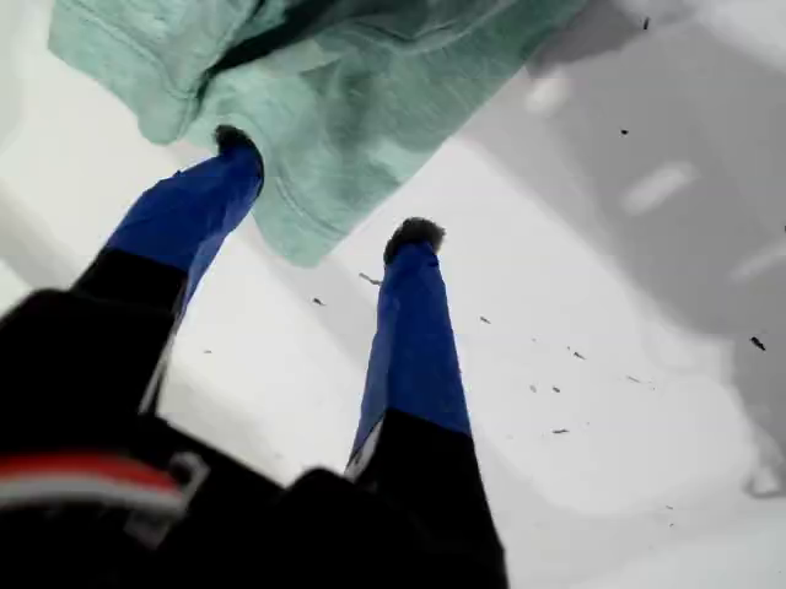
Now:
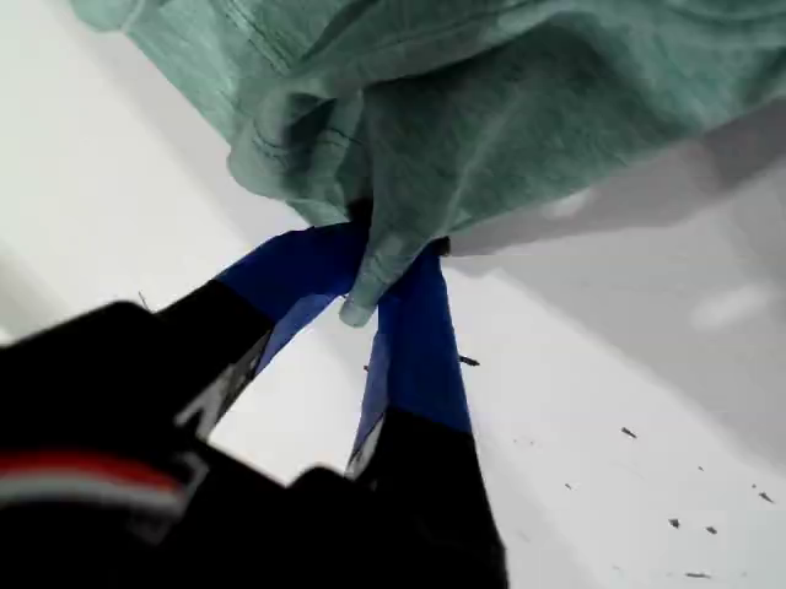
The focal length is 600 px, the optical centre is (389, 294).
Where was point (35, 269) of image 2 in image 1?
[58, 255]
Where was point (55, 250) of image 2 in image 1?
[74, 235]
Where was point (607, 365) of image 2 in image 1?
[469, 251]
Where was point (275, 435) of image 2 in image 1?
[259, 372]
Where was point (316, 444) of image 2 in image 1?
[291, 373]
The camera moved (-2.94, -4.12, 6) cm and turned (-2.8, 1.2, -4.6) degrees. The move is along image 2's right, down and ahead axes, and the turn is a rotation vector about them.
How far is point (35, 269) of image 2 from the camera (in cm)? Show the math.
In image 1: (58, 255)
Lens distortion: small
Without the rotation = (58, 255) rotated by (2.8, -1.2, 4.6) degrees = (45, 197)
Shift in y = 197 - 269 = -72 px
Pixels from centre = 197 - 294 = -97 px
Depth = (focal length * move down - pixels from centre * move ahead) / shift = (600 * (-4.12) - (-97) * 6) / (-72) = (-2472 - (-582)) / (-72) = -1890 / (-72) = 26.2 cm
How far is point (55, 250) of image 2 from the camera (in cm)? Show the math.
In image 1: (74, 235)
Lens distortion: small
Without the rotation = (74, 235) rotated by (2.8, -1.2, 4.6) degrees = (63, 178)
Shift in y = 178 - 250 = -72 px
Pixels from centre = 178 - 294 = -116 px
Depth = (focal length * move down - pixels from centre * move ahead) / shift = (600 * (-4.12) - (-116) * 6) / (-72) = (-2472 - (-696)) / (-72) = -1776 / (-72) = 24.7 cm
